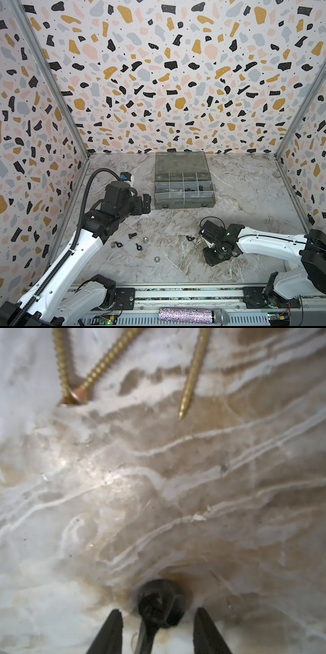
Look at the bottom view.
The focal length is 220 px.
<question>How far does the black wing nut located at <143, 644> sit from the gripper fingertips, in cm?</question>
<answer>Approx. 1.1 centimeters</answer>
